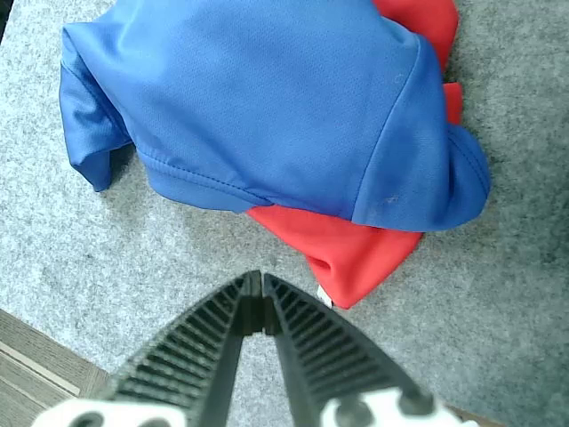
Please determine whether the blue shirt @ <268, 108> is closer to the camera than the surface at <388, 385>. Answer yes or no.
No

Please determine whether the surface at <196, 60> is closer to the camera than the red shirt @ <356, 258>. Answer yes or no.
Yes

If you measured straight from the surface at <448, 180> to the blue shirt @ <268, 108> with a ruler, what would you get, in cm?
10.2cm

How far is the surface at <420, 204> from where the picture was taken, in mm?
217mm

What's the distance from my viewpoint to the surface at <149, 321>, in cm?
31.1cm

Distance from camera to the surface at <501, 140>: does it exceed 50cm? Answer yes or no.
No

